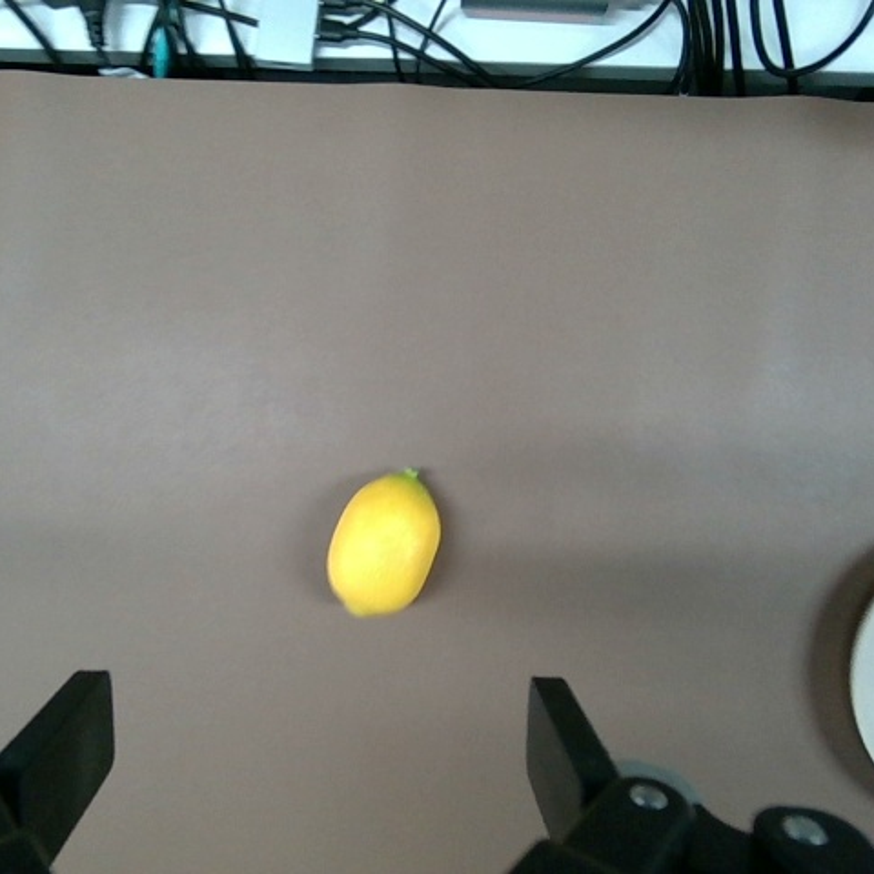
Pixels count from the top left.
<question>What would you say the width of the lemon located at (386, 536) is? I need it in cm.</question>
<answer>6.2 cm.</answer>
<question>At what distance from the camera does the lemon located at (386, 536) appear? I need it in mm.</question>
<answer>410 mm.</answer>
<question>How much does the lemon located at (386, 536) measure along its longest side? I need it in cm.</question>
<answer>9.3 cm.</answer>
